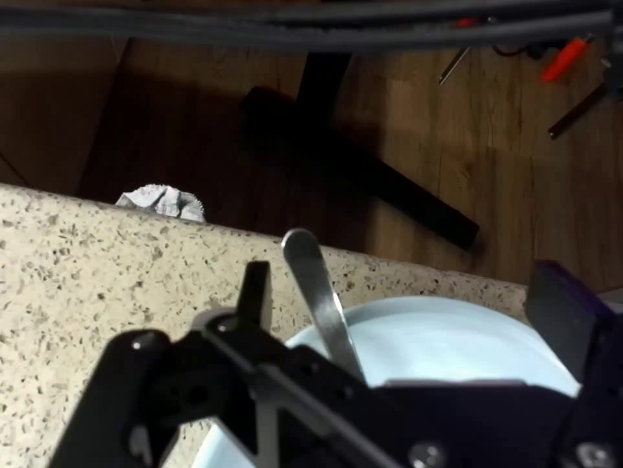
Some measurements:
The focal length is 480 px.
| the surface at column 485, row 153 range from camera | 134 centimeters |
| camera depth of the surface at column 10, row 181 | 73 centimeters |
| the surface at column 399, row 281 camera range | 27 centimeters |
| distance from camera to the surface at column 6, row 449 | 21 centimeters |
| camera range to the surface at column 67, row 134 | 90 centimeters |
| further back: the surface at column 30, row 303 or the surface at column 566, row 304 | the surface at column 30, row 303 |
